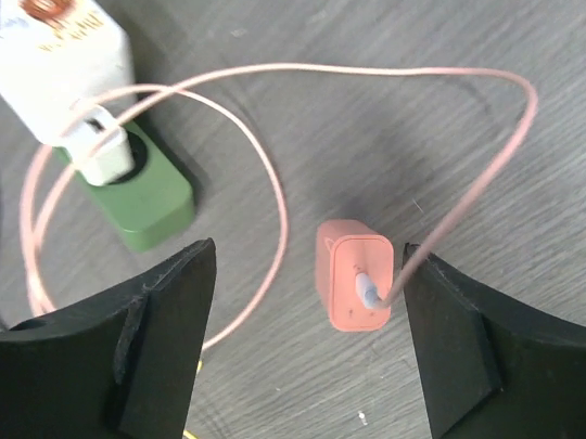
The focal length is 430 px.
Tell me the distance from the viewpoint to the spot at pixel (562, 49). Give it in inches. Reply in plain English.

7.0 inches.

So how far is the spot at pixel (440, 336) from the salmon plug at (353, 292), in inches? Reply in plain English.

Roughly 3.0 inches in a straight line.

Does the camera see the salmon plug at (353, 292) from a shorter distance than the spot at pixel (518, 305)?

No

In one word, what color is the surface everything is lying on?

Gray

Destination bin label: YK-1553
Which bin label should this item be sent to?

The item should go to the bin labeled YK-1553.

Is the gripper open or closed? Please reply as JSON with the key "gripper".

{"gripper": "open"}

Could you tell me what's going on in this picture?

Two black gripper fingers reach in from the bottom edge, near a small salmon-colored block with a pink cord coming out of it. The cord loops across a gray, speckled surface. At the upper left there is a green block with a white connector on it, next to a larger white object.

